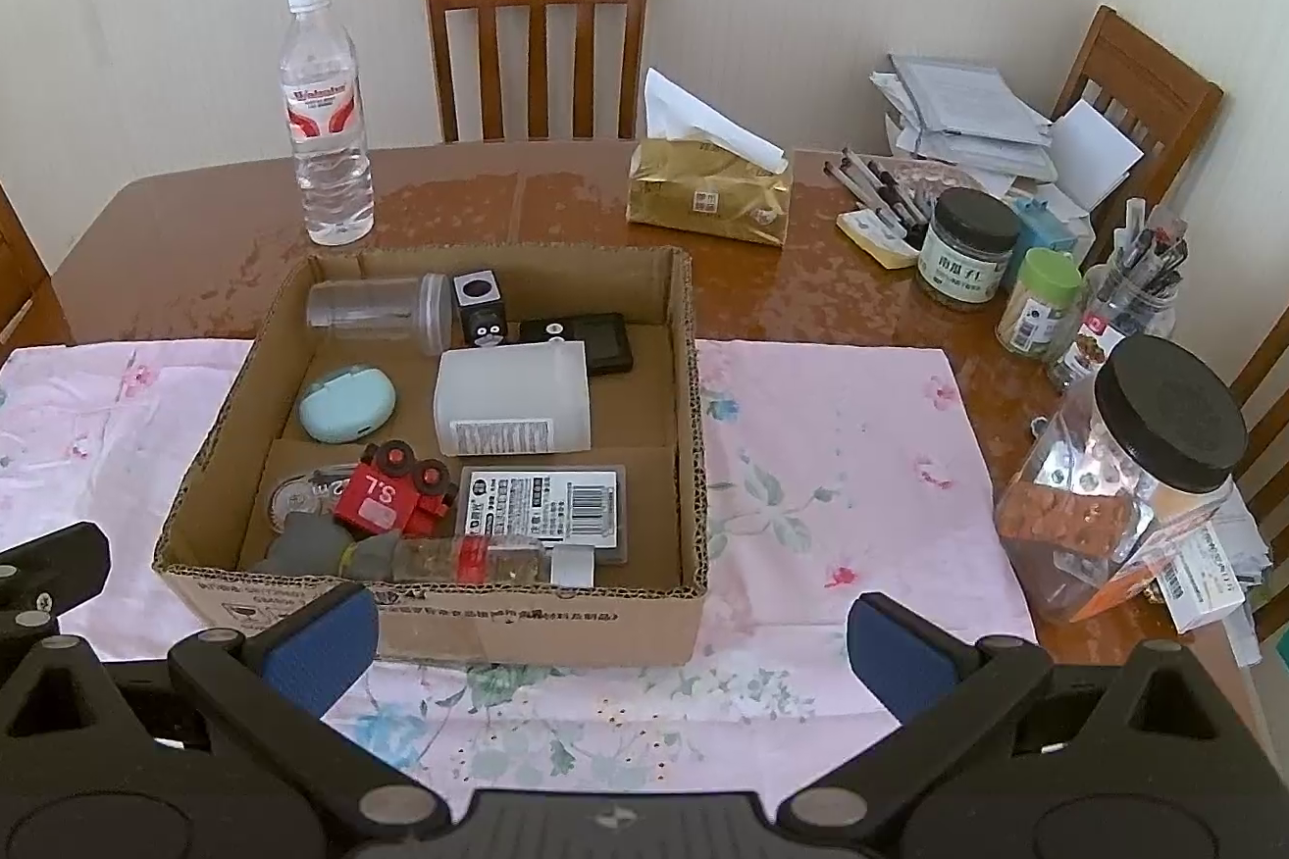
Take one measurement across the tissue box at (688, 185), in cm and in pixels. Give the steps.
Physical size ≈ 13.0 cm
Opposite edges: (629, 176), (789, 202)
Size in pixels = √((789 − 629)² + (202 − 176)²) = 162 px
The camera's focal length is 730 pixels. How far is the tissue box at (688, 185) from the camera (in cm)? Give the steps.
Depth = focal length × physical size ÷ size in pixels = 730 × 13.0 ÷ 162 = 58.6 cm
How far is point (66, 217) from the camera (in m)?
1.35
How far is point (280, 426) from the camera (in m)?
0.41
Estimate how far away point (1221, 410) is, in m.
0.28
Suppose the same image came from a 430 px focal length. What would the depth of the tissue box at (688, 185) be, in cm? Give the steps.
Depth = focal length × physical size ÷ size in pixels = 430 × 13.0 ÷ 162 = 34.5 cm
